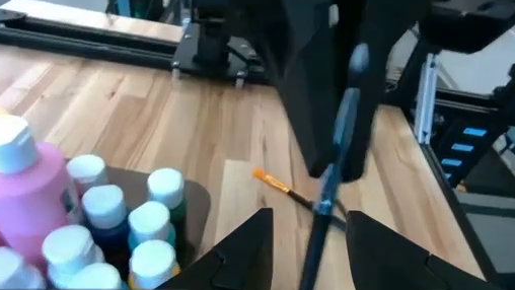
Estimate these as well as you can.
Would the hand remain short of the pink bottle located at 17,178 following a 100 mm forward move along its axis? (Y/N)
N

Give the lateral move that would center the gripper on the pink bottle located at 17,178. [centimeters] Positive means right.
-16

